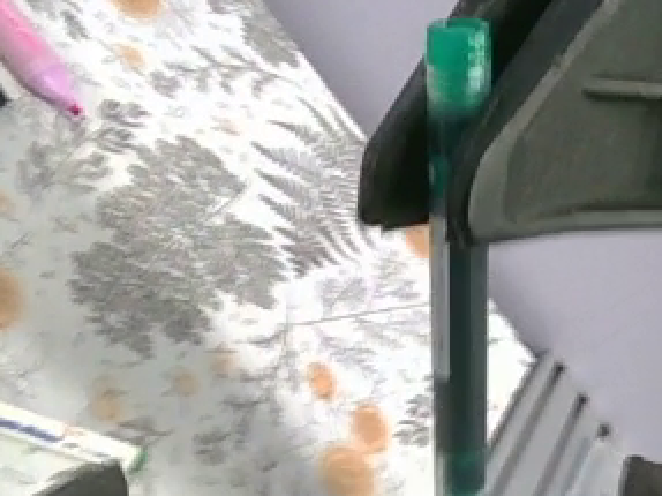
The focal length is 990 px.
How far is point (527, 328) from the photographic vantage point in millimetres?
716

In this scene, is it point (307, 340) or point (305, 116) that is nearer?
point (307, 340)

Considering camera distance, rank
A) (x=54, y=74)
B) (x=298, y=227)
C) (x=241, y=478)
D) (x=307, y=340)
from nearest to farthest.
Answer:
(x=241, y=478)
(x=54, y=74)
(x=307, y=340)
(x=298, y=227)

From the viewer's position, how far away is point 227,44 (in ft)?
2.074

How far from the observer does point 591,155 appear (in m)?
0.169

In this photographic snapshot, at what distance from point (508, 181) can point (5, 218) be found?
0.343 metres

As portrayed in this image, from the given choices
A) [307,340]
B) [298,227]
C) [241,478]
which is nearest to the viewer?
[241,478]

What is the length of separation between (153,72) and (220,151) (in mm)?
55

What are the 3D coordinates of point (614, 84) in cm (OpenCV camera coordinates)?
(4.7, -2.7, 16.5)

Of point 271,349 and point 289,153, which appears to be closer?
point 271,349

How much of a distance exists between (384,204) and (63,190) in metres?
0.356

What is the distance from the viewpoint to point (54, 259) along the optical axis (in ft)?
1.494

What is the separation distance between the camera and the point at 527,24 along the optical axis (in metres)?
0.161

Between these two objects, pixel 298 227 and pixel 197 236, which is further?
pixel 298 227

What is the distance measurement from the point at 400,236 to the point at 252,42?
15.5cm

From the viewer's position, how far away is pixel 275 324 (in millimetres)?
535

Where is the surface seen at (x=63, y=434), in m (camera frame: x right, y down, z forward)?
(-0.107, 0.076, 0.401)

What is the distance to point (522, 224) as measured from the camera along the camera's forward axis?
6.15 inches

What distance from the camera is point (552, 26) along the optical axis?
0.154m

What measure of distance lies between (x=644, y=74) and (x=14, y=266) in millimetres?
327

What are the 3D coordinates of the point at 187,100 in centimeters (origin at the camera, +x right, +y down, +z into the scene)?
(-7.9, -8.2, 57.8)

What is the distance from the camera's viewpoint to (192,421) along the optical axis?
1.515 ft

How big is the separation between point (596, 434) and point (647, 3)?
584 mm
